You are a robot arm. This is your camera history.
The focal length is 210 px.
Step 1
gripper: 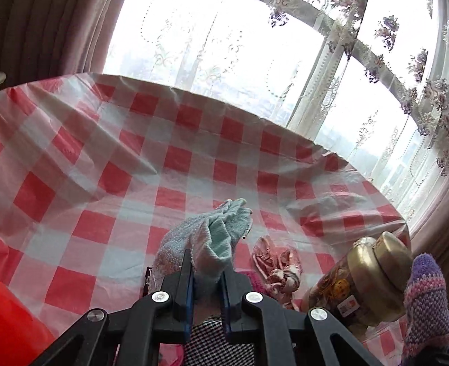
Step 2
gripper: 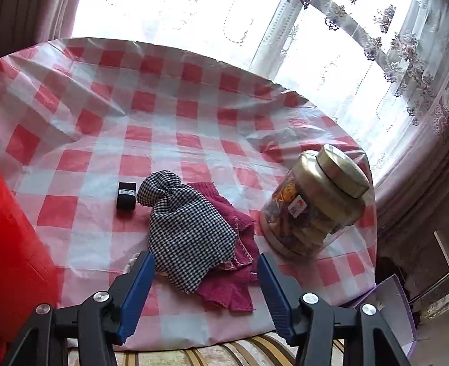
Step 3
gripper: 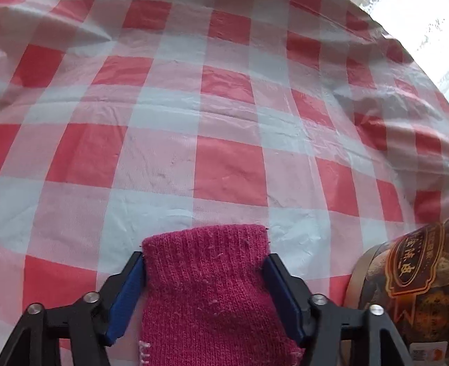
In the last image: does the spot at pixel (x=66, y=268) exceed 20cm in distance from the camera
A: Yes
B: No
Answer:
B
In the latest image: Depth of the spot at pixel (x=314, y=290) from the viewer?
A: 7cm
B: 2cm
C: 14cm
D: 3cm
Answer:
C
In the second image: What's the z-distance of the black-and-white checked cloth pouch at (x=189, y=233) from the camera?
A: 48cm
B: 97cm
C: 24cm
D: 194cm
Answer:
C
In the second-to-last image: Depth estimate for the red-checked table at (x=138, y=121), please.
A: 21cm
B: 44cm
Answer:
B
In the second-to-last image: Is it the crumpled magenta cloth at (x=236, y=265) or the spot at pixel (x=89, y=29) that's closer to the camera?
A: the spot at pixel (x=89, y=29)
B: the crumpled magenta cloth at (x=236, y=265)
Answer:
B
